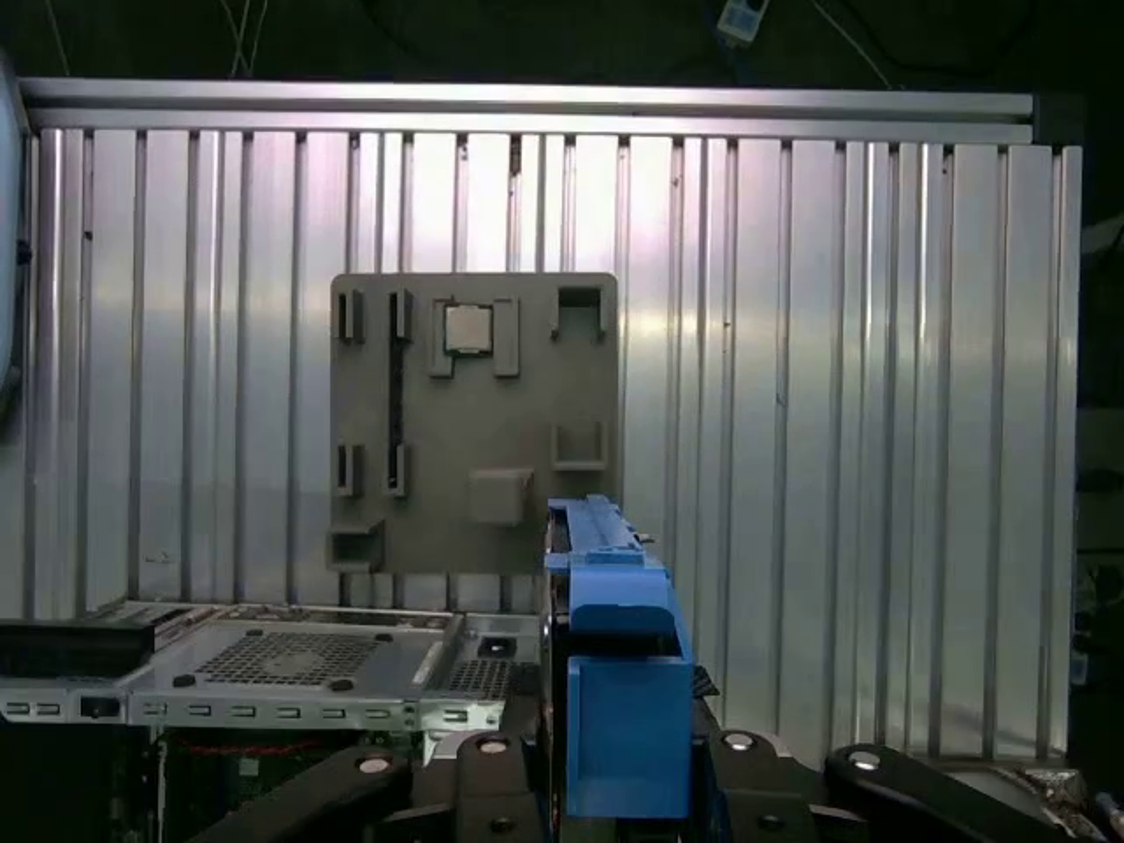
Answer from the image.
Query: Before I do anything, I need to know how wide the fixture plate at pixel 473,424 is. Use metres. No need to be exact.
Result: 0.21 m
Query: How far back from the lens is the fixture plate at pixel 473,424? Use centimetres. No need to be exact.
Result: 51 cm
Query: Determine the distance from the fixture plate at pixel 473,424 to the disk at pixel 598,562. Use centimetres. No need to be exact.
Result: 38 cm
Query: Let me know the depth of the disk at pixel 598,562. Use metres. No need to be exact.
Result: 0.13 m
